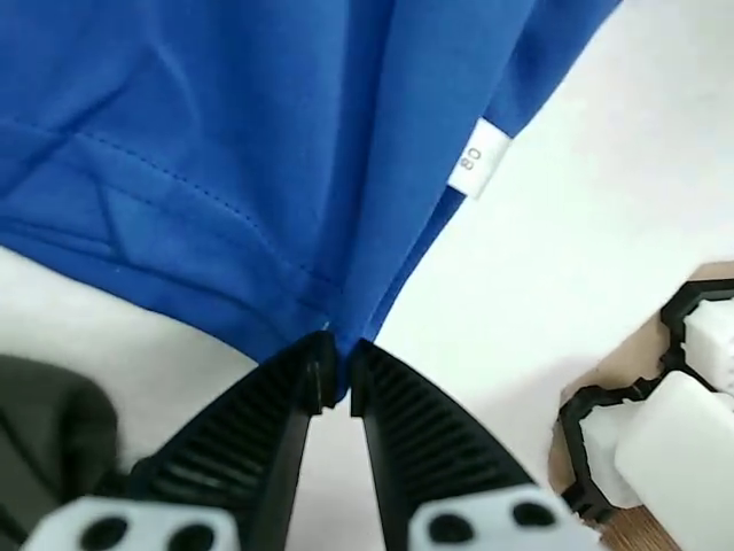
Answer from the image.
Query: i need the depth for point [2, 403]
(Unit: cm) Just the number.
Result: 11.4
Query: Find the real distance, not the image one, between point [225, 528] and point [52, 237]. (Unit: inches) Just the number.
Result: 3.1
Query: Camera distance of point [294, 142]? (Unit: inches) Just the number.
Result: 4.4
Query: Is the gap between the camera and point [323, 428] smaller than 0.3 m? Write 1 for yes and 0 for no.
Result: 1
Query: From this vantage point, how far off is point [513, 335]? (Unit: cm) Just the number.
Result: 17.4
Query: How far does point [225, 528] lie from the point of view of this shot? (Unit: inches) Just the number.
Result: 2.8
